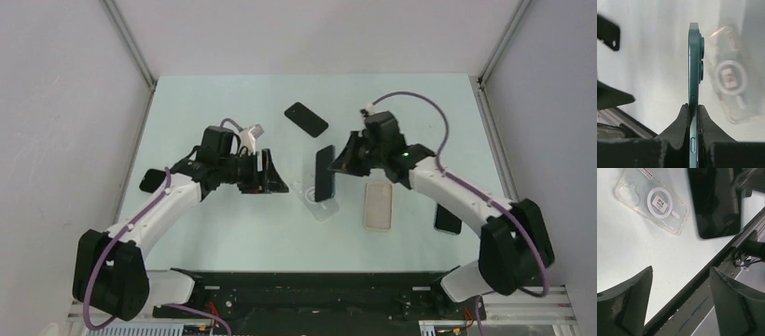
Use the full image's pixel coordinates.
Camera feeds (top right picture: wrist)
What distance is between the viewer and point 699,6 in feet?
0.953

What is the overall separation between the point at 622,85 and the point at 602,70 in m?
0.138

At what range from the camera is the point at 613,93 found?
0.895 ft

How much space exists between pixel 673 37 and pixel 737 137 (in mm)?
228

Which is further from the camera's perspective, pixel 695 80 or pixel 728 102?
pixel 728 102

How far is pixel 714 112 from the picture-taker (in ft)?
1.033

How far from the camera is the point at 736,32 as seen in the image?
0.825 feet

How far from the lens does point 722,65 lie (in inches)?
10.84

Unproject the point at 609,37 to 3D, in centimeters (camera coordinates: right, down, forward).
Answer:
(-21.6, -14.1, 53.5)

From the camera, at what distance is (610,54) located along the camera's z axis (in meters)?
0.569

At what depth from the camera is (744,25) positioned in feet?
0.793

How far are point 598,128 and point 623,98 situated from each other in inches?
2.85

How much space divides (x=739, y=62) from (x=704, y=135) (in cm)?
20.0

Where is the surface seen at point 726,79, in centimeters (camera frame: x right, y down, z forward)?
(7.5, -0.7, 27.4)

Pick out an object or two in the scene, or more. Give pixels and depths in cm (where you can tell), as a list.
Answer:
- phone (694, 65): 11.9 cm
- clear case (740, 80)

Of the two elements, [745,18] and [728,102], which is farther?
[728,102]

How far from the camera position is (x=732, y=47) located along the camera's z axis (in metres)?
0.260

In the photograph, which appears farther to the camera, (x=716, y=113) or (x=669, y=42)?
(x=669, y=42)
